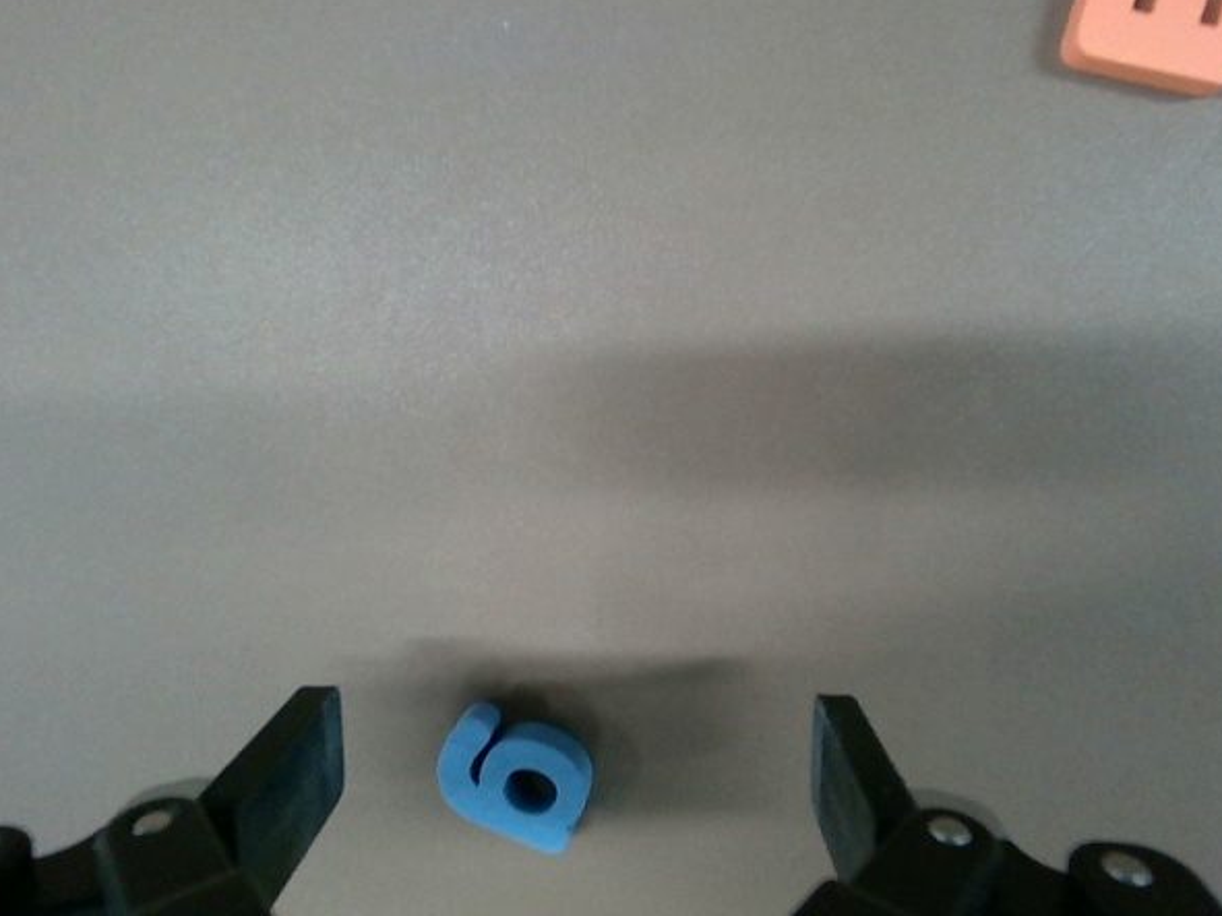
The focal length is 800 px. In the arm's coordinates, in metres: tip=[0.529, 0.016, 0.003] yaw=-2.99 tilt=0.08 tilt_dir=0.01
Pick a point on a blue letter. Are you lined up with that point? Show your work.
Blue letter: pixel (515, 776)
Going straight down, the gripper lands at: (585, 708)
Gap right in the picture ≈ -0.015 m
Gap up in the picture ≈ -0.015 m
Picture right, in the arm's axes = (cos(yaw), sin(yaw)) = (cos(-2.99), sin(-2.99)) = (-0.989, -0.151)
Picture up, in the arm's axes = (-sin(yaw), cos(yaw)) = (0.151, -0.989)
Move = gap right × picture right + gap up × picture up = -0.015 × (-0.989, -0.151) + (-0.015) × (0.151, -0.989) = (0.013, 0.017) m
New position = tip + move = (0.529, 0.016) + (0.013, 0.017) = (0.542, 0.033) m
Length of the move = √(0.013² + 0.017²) = 0.021 m
Lined up (within 0.02 m)? 0.021 ≥ 0.02, so no
